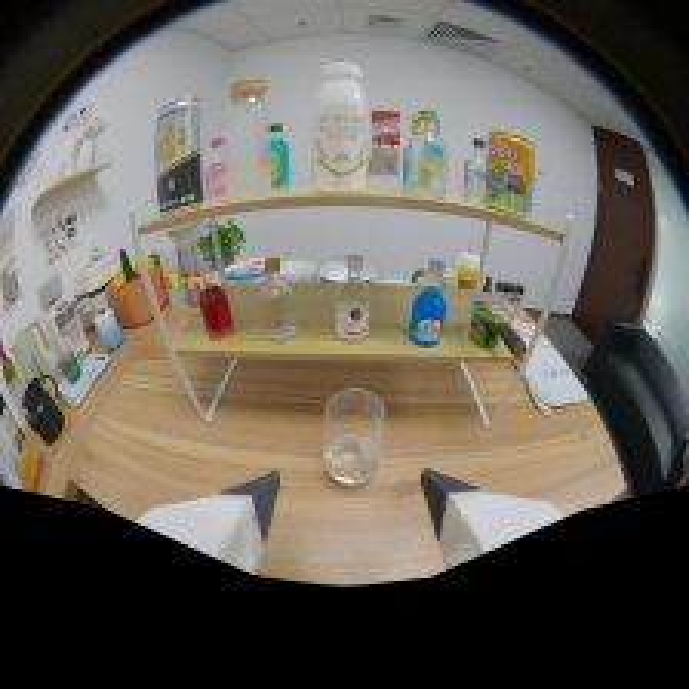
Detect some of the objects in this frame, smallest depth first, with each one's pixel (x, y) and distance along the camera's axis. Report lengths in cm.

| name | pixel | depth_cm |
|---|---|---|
| orange beverage can | [509, 176] | 18.5 |
| glass jar | [247, 149] | 18.6 |
| clear glass bottle | [429, 158] | 19.1 |
| clear glass bottle | [475, 167] | 26.4 |
| clear glass bottle | [278, 149] | 27.0 |
| pink bottle | [216, 170] | 27.8 |
| blue liquid bottle | [429, 312] | 28.5 |
| clear glass bottle | [352, 302] | 28.6 |
| clear glass bottle | [278, 312] | 29.1 |
| red liquid bottle | [213, 302] | 29.3 |
| clear drinking glass | [355, 416] | 31.9 |
| white bottle | [167, 253] | 64.0 |

